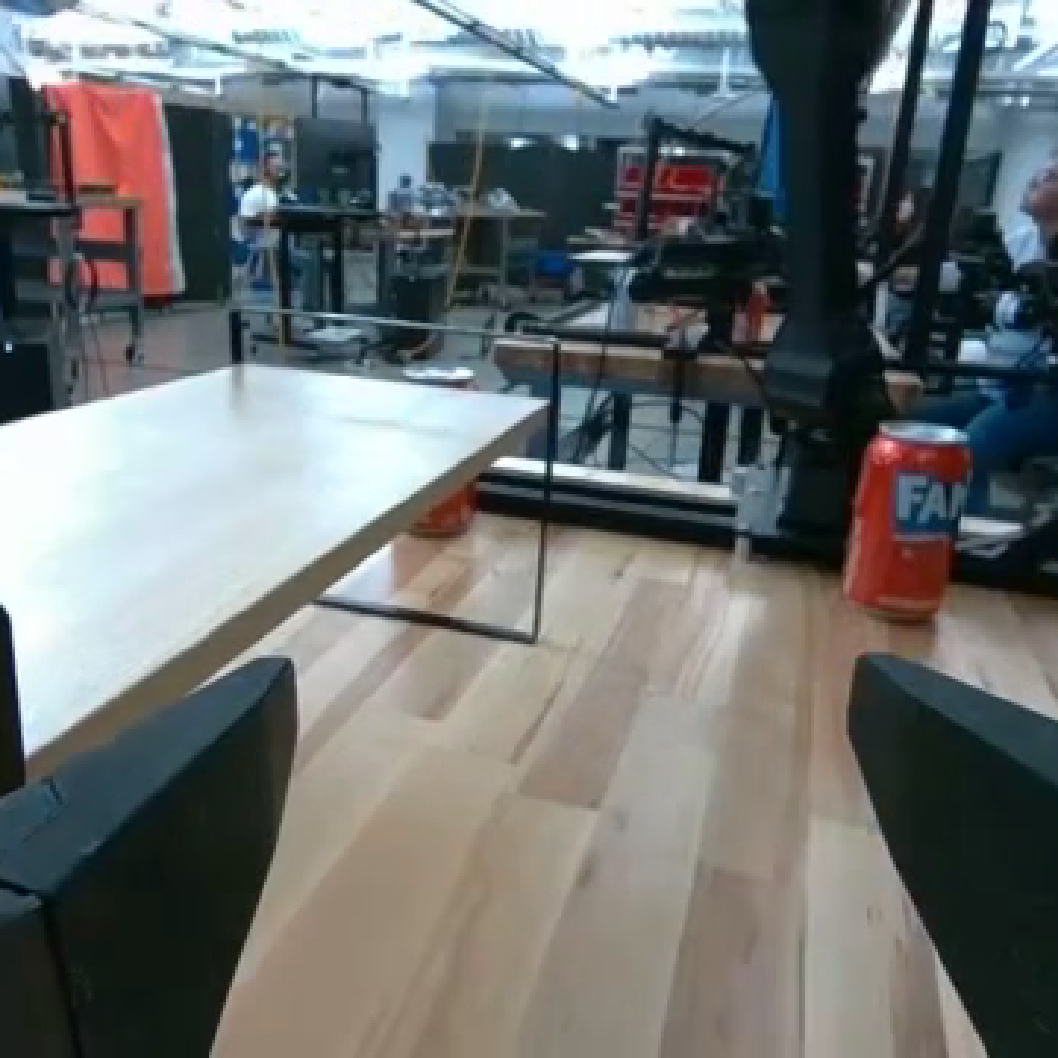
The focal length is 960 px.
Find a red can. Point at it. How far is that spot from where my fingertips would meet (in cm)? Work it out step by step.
Where the fingertips would meet: pixel (586, 703), depth: about 11.0 cm
Red can: pixel (912, 486), depth: about 61.4 cm
Ahead = object depth - fingertip depth = 61.4 - 11.0 = 50.4 cm
Right of the fingertips: about 25.8 cm
Down from the fingertips: about -5.1 cm
Straight-line distance = sqrt(ahead^2 + right^2 + down^2) = sqrt(50.4^2 + 25.8^2 + (-5.1)^2) = 56.8 cm
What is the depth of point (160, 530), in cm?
30.0
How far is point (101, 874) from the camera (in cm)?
6.5
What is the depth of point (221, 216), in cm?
448.1
